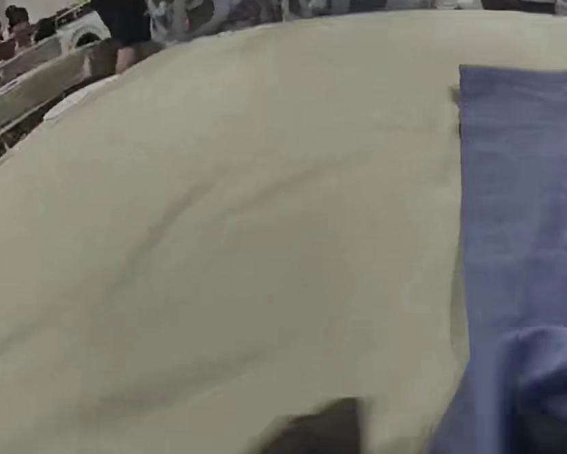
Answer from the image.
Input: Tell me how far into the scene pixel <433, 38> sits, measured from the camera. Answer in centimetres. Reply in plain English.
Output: I'd say 56.7 cm.
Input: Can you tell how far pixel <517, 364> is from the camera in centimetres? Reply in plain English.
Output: It's roughly 9.7 cm from the lens.
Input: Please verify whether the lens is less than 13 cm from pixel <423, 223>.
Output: no
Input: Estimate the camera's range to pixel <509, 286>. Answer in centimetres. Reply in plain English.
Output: Around 14.4 cm.
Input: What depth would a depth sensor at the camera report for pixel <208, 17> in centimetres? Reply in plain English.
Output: Its depth is about 149.1 cm.
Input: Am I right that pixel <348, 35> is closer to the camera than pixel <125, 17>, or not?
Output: yes
